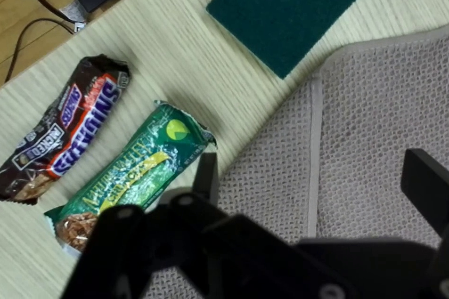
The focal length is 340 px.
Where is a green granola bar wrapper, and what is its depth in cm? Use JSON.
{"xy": [143, 162], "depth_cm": 23.2}
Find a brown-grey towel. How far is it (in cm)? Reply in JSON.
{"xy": [365, 101], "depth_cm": 25.8}
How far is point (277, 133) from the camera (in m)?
0.239
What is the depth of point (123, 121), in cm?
24.9
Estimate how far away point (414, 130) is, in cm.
26.7
